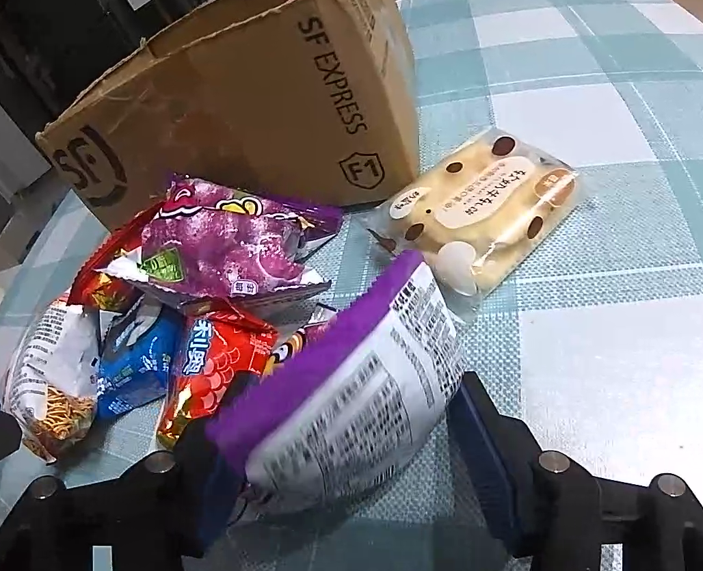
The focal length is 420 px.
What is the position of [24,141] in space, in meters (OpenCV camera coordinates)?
(-2.521, -1.088, 2.360)

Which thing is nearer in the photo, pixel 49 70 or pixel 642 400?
pixel 642 400

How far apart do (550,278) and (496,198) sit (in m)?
0.039

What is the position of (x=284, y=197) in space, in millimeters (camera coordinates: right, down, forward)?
(-35, -45, 211)

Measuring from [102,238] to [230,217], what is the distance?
0.837 ft

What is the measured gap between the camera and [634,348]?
125 mm

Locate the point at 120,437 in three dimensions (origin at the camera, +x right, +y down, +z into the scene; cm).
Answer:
(-12.4, 8.2, 19.0)

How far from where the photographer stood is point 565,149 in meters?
0.192

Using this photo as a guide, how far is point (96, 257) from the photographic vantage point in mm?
180

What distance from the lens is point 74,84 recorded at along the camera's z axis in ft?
6.468

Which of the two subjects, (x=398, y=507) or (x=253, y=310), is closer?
(x=398, y=507)

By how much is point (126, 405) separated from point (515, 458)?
0.192 m

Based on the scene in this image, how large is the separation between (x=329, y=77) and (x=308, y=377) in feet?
0.403

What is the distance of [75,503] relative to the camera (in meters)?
0.062

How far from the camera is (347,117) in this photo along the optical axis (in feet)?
0.558

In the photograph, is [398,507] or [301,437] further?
[398,507]

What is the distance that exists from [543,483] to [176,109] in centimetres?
20.1

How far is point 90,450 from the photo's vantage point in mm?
192

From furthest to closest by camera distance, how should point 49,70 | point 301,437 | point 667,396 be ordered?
point 49,70
point 667,396
point 301,437

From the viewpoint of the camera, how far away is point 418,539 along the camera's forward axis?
118 millimetres

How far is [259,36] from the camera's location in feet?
0.462

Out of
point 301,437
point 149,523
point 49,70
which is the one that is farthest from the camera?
point 49,70

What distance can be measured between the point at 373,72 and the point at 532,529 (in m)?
0.162
